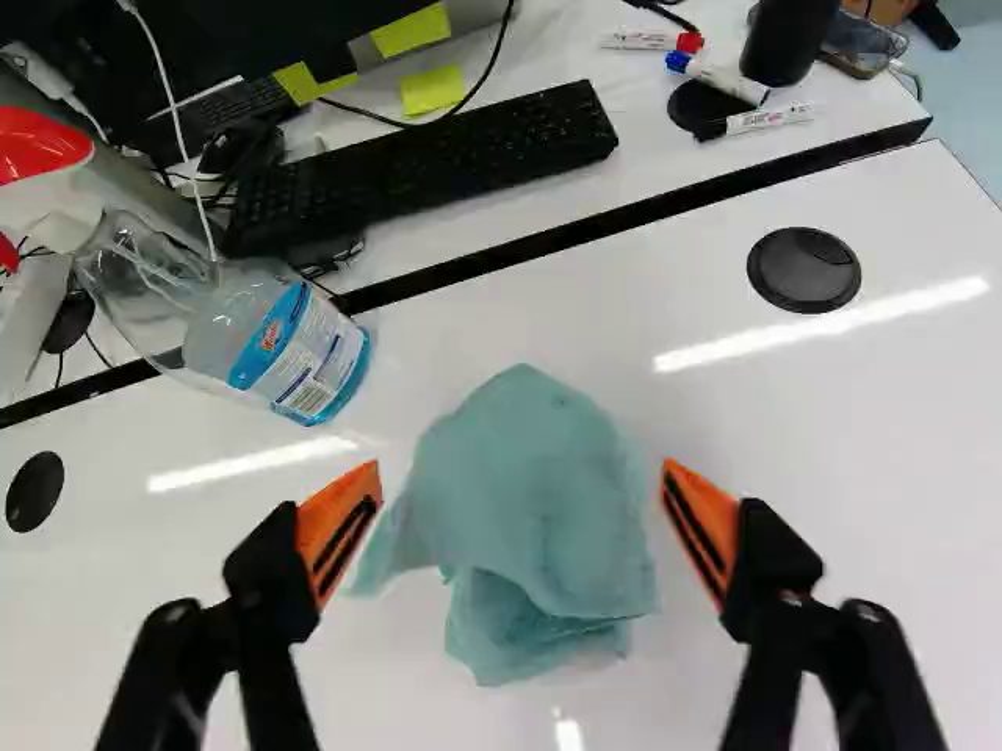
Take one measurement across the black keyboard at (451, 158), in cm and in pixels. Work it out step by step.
Physical size ≈ 43.0 cm
Endpoints: (230, 223), (605, 114)
Size in pixels = √((605 − 230)² + (223 − 114)²) = 391 px
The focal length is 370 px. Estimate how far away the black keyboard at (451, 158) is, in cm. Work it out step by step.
Depth = focal length × physical size ÷ size in pixels = 370 × 43.0 ÷ 391 = 40.7 cm
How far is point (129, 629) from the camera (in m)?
0.33
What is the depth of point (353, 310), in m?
0.41
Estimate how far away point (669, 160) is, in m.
0.39
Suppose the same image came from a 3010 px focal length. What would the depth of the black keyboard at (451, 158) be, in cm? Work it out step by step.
Depth = focal length × physical size ÷ size in pixels = 3010 × 43.0 ÷ 391 = 331.0 cm
